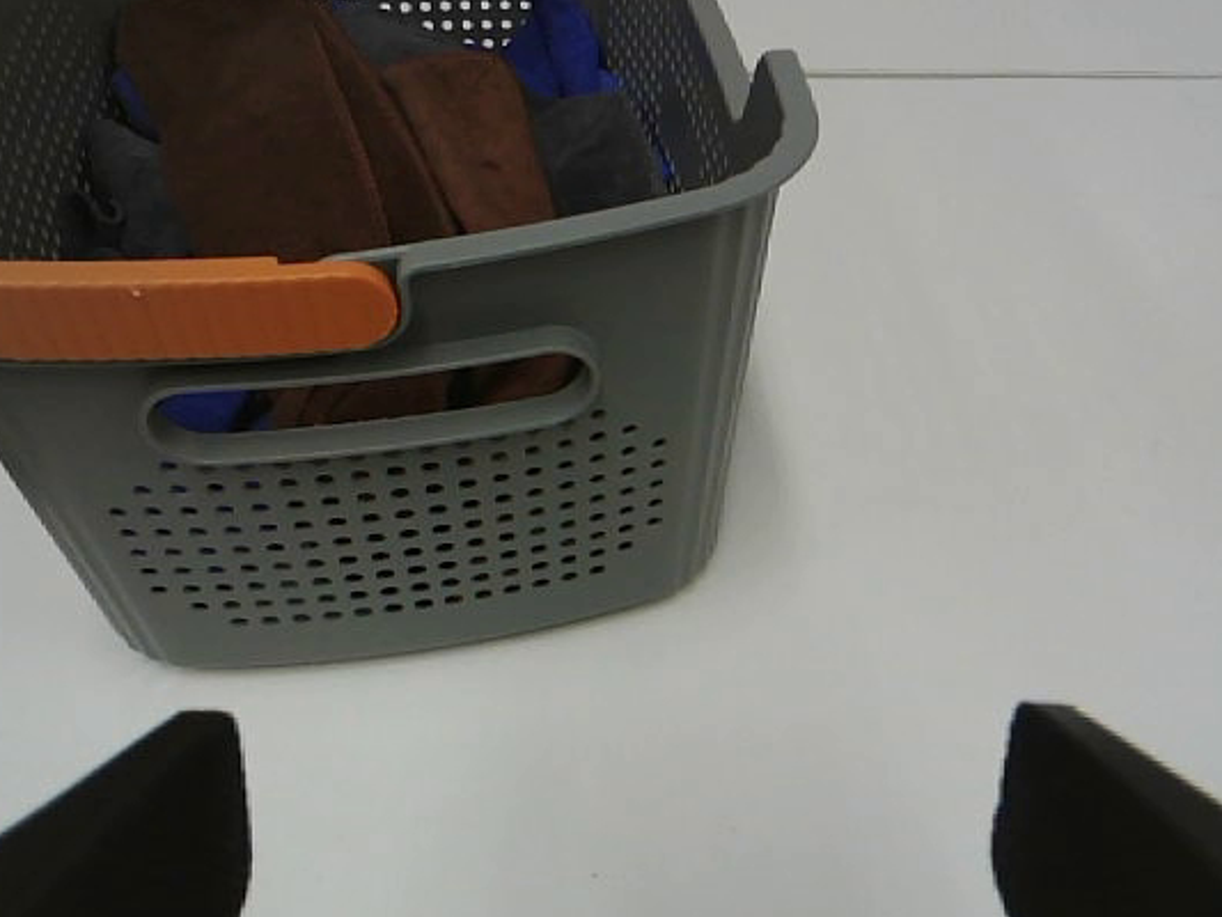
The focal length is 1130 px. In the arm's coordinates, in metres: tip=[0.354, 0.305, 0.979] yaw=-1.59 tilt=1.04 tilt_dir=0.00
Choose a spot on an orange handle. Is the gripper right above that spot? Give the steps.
Orange handle: pixel (147, 301)
Spot straight below the gripper: below the image
Gap right in the image ≈ -0.109 m
Gap up in the image ≈ 0.148 m
Image right, in the arm's axes = (cos(yaw), sin(yaw)) = (cos(-1.59), sin(-1.59)) = (-0.019, -1.000)
Image up, in the arm's axes = (-sin(yaw), cos(yaw)) = (1.000, -0.019)
Move = gap right · image right + gap up · image up = -0.109 · (-0.019, -1.000) + 0.148 · (1.000, -0.019) = (0.150, 0.106) m
Target = tip + move = (0.354, 0.305) + (0.150, 0.106) = (0.504, 0.411) m
Distance to move = √(0.150² + 0.106²) = 0.184 m
Lined up (within 0.02 m)? 0.184 ≥ 0.02, so no
